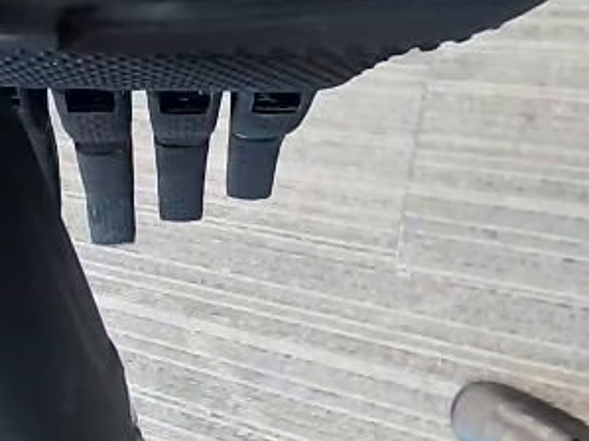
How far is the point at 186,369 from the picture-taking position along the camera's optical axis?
2.356 feet

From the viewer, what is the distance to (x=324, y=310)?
673mm

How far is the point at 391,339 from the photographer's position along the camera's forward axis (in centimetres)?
65.3

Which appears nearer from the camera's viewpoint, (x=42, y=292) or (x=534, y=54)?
(x=42, y=292)

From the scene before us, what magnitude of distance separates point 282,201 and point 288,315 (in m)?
0.126

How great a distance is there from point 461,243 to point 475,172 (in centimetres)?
7.2

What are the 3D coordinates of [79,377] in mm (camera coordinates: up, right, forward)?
(-16, -22, 61)

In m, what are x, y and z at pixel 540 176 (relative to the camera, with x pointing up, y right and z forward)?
(0.045, 0.230, 0.622)

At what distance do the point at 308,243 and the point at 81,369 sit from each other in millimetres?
620

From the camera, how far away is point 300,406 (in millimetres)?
677

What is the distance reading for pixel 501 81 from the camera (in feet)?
2.073

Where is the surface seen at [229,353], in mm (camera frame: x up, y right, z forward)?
(-152, -77, 702)

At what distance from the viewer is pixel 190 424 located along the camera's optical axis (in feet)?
2.347

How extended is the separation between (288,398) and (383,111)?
328 millimetres

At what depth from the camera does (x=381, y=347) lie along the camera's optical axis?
65.5 cm

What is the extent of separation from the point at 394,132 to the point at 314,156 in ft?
0.294

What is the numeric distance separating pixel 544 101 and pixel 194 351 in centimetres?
46.0

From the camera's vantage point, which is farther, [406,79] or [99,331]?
[406,79]

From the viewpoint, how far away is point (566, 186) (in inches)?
24.27

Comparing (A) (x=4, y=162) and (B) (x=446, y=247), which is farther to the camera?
(B) (x=446, y=247)

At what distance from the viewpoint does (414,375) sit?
2.116 ft
